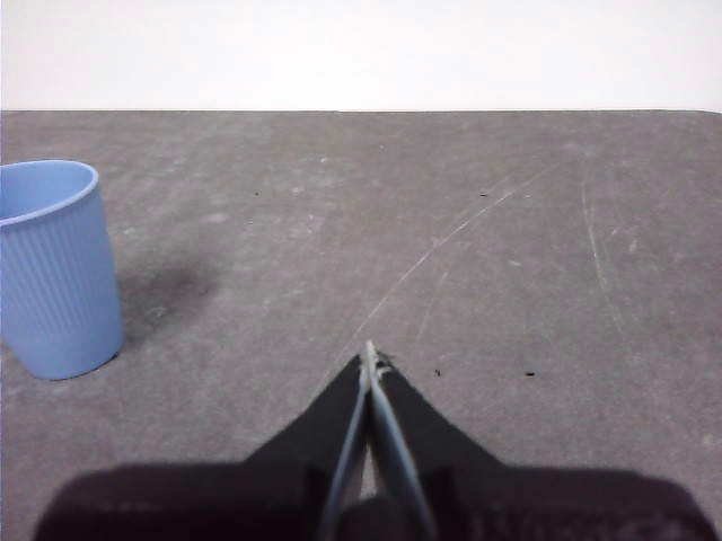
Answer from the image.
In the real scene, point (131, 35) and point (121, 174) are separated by 258mm, point to point.
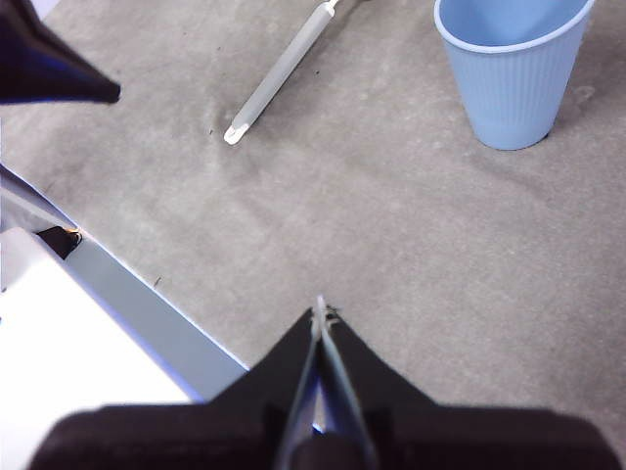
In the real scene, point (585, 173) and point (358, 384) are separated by 272mm, point to point.
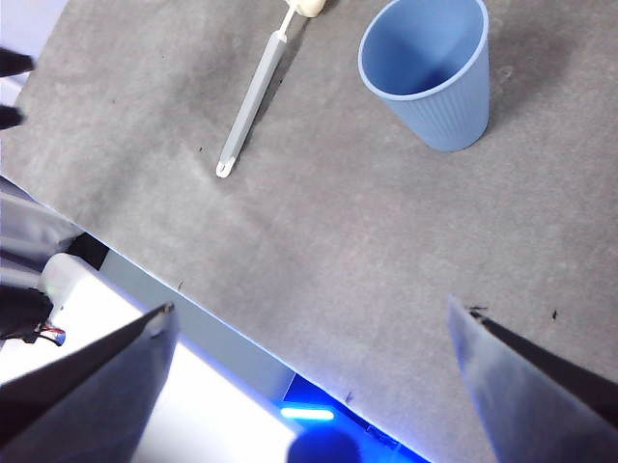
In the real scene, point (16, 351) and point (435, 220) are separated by 556mm, point to point.
